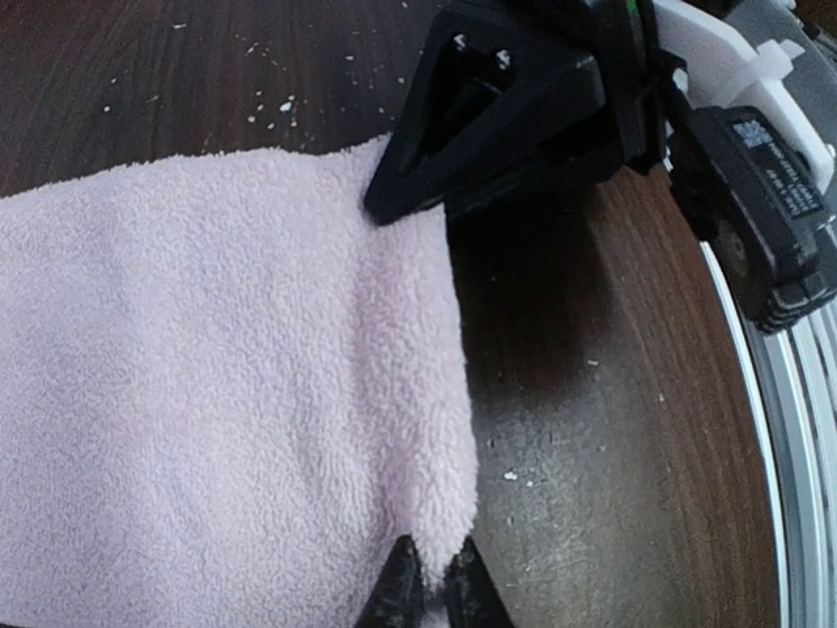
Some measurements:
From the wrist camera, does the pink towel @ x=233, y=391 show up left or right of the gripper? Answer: left
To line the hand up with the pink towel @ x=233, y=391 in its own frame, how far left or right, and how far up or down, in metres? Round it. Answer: 0.06 metres left, then 0.02 metres up
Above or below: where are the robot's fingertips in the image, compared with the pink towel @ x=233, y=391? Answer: below
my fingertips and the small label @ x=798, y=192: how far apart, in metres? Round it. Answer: 0.11 metres
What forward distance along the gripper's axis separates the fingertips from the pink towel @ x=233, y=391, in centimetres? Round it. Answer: 4 centimetres
